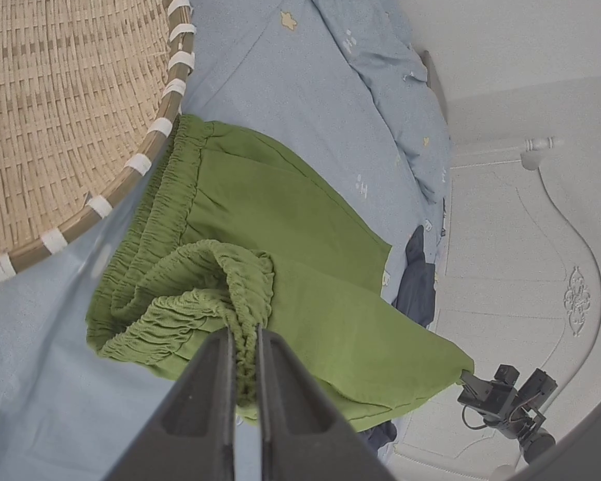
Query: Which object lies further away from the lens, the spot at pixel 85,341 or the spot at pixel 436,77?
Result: The spot at pixel 436,77
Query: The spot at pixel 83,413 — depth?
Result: 15.5 cm
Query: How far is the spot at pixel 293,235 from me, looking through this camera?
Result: 31.2 cm
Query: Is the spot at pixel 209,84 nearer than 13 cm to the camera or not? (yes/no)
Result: No
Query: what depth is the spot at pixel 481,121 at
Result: 131.9 cm
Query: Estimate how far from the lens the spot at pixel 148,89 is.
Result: 14.5 cm
